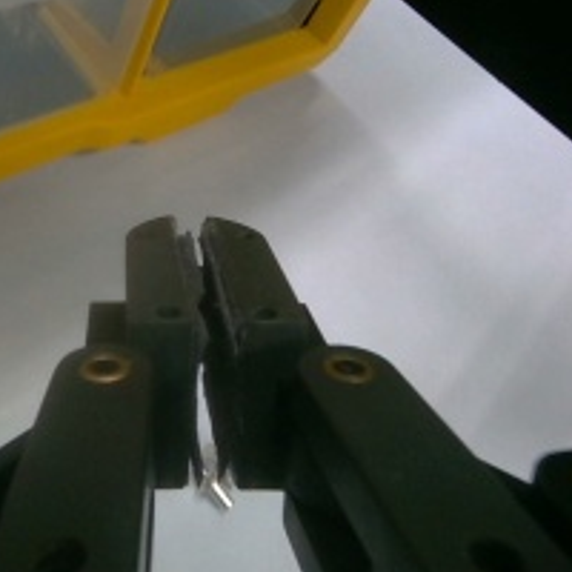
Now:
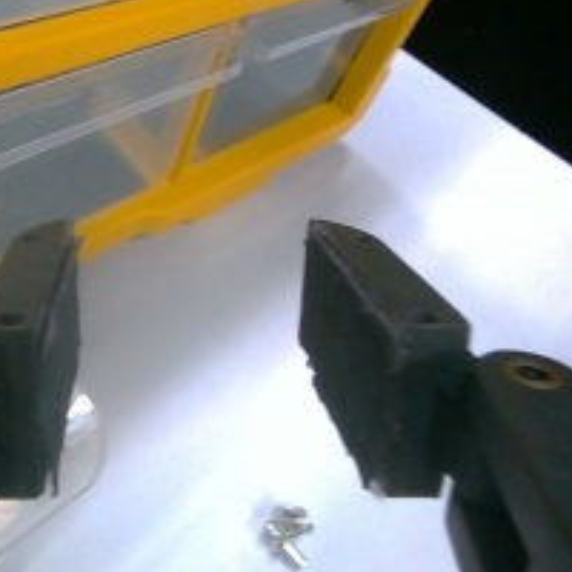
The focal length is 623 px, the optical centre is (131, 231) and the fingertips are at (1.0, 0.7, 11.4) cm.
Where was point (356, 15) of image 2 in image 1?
out of view
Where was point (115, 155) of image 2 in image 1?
[58, 52]
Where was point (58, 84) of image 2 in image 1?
out of view
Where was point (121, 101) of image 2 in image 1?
out of view
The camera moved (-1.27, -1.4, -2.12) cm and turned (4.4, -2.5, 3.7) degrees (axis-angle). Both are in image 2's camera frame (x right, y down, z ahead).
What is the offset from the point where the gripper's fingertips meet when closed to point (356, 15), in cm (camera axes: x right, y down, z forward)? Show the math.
Same point in image 1: out of view, so can't triangulate
Depth by eye ~ 24.7 cm
Right of the camera = (x - centre x) * depth / focal length = (356 - 131) * 24.7 / 623 = 8.9 cm
Down from the camera = (y - centre y) * depth / focal length = (15 - 231) * 24.7 / 623 = -8.6 cm
From the fingertips = (right, down, depth) - fingertips = (8.9, -8.6, 24.7) - (1.0, 0.7, 11.4) = (7.9, -9.3, 13.3) cm
If I closed now, would that point be between the fingertips? no
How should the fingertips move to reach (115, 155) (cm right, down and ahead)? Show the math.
Same point in image 1: (58, 52)
Lens distortion: small
Corrected for the turn = (58, 52) rotated by (-4.4, 2.5, -3.7) degrees = (77, 107)
Parallax in y = 107 - 155 = -48 px
Pixels from centre = 107 - 231 = -124 px
Depth = (focal length * move down - pixels from centre * move ahead) / parallax = (623 * (-1.4) - (-124) * (-2.12)) / (-48) = (-872.2 - 262.88) / (-48) = -1135.08 / (-48) = 23.6 cm
Right of the camera = (x - centre x) * depth / focal length = (115 - 131) * 23.6 / 623 = -0.6 cm
Down from the camera = (y - centre y) * depth / focal length = (155 - 231) * 23.6 / 623 = -2.9 cm
From the fingertips = (right, down, depth) - fingertips = (-0.6, -2.9, 23.6) - (1.0, 0.7, 11.4) = (-1.6, -3.6, 12.2) cm
If I closed now, would that point be between the fingertips? no
